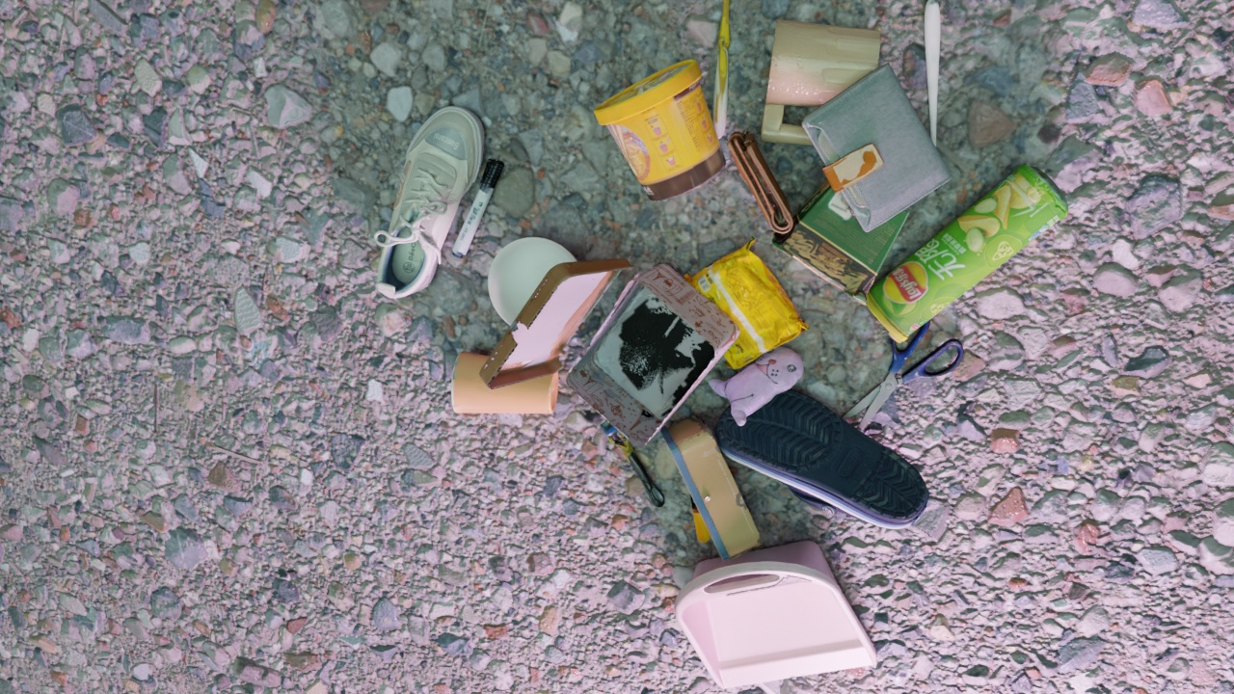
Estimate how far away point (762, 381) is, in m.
1.015
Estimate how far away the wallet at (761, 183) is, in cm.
91.8
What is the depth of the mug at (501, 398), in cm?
110.6
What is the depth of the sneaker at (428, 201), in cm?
103.6
